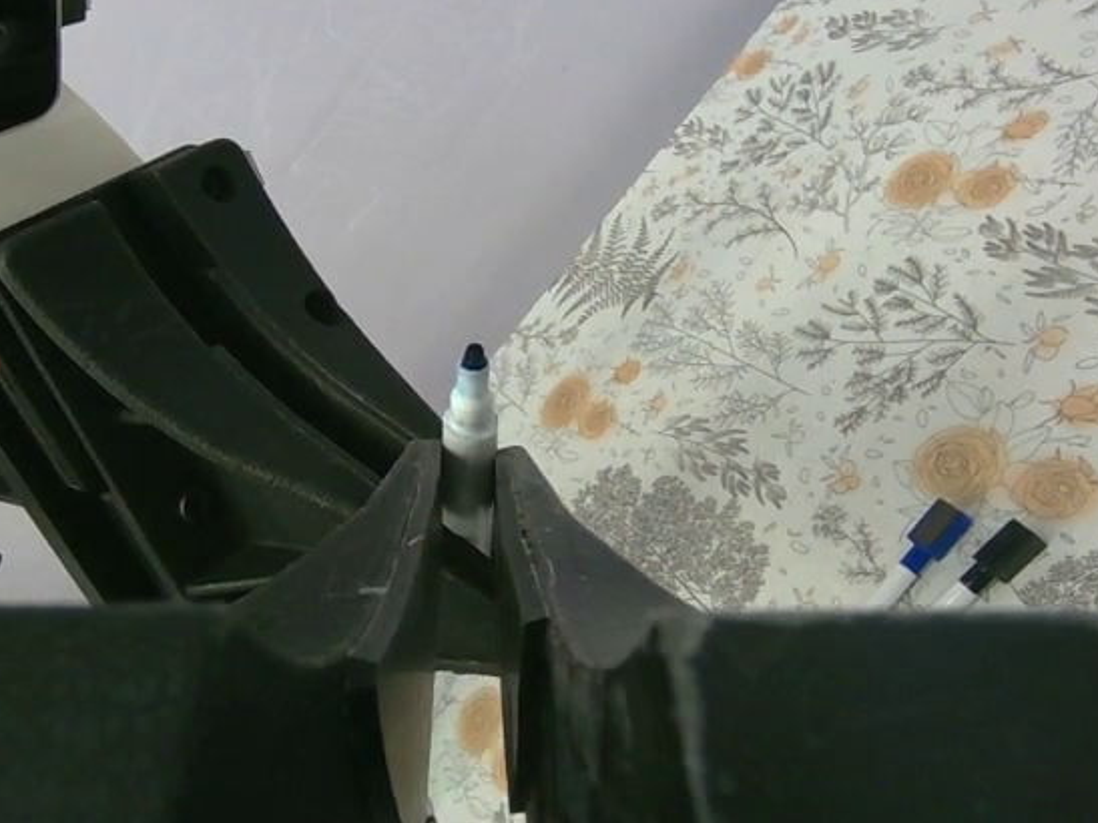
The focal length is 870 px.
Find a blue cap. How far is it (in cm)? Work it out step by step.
Pixel: (942, 526)
Endpoints: (908, 567), (956, 509)
Span in pixels = sqrt((956 - 908)**2 + (567 - 509)**2) = 75 px
Actual span ~ 3.2 cm
Depth = focal length * actual span / span in pixels = 870 * 3.2 / 75 = 37.1 cm
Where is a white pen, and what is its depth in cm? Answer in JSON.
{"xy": [468, 418], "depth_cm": 13.6}
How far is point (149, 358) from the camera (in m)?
0.154
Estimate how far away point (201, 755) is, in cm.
3.4
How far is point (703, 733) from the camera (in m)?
0.032
